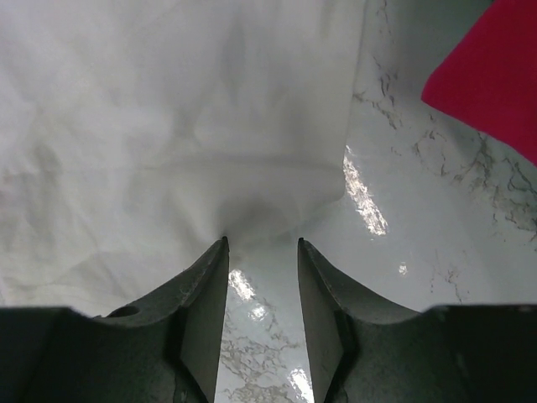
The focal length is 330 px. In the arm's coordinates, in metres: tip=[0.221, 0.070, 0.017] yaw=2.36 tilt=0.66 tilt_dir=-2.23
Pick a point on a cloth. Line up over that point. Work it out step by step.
Cloth: at (483, 86)
Spot straight below the gripper: (264, 241)
Offset right in the image ≈ 0.069 m
Offset up in the image ≈ 0.064 m
Image right, in the arm's axes = (cos(yaw), sin(yaw)) = (cos(2.36), sin(2.36)) = (-0.710, 0.704)
Image up, in the arm's axes = (-sin(yaw), cos(yaw)) = (-0.704, -0.710)
Move = offset right × image right + offset up × image up = 0.069 × (-0.710, 0.704) + 0.064 × (-0.704, -0.710) = (-0.094, 0.003) m
Target = tip + move = (0.221, 0.070) + (-0.094, 0.003) = (0.127, 0.073) m
Length of the move = √((-0.094)² + 0.003²) = 0.094 m
Lined up to begin with (within 0.02 m)? 0.094 ≥ 0.02, so no
